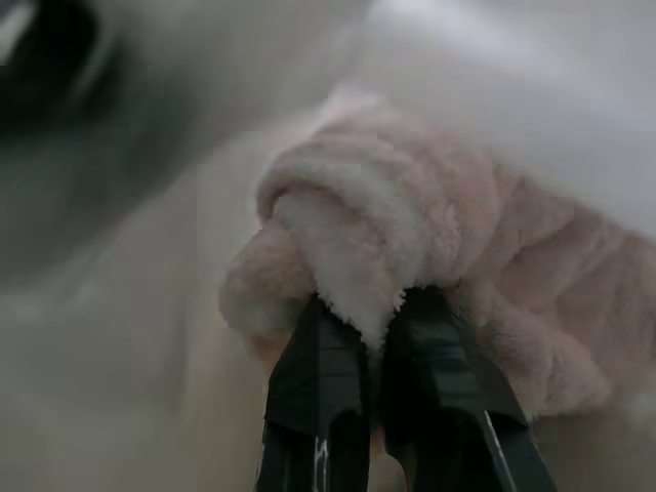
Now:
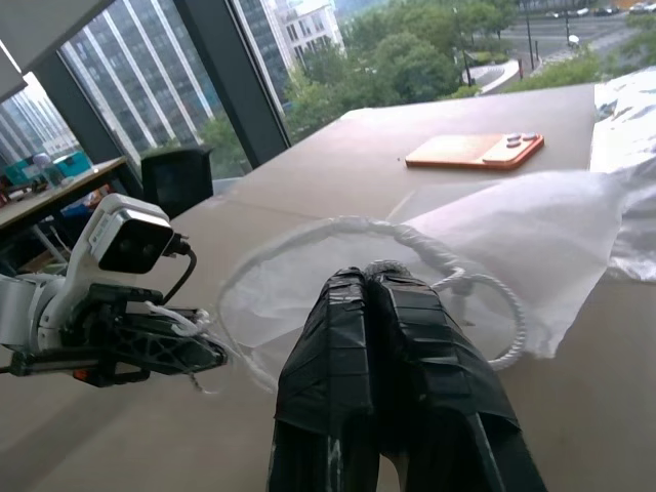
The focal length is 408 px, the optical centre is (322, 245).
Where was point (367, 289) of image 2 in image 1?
on the gripper
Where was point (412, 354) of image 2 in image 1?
on the gripper
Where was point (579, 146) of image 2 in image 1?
out of view
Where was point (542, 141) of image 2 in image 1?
out of view
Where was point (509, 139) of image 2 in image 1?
out of view
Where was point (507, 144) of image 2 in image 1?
out of view
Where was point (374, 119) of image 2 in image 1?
out of view
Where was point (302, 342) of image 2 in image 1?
on the gripper
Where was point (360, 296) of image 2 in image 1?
on the gripper
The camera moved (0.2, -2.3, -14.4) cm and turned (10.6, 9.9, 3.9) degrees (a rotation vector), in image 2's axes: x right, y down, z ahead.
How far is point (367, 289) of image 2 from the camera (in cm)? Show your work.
Match in image 1: it moves with the camera, so can't triangulate
Depth by eye ≈ 8.4 cm
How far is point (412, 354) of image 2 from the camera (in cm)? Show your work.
Match in image 1: it moves with the camera, so can't triangulate
Depth by eye ≈ 6.1 cm
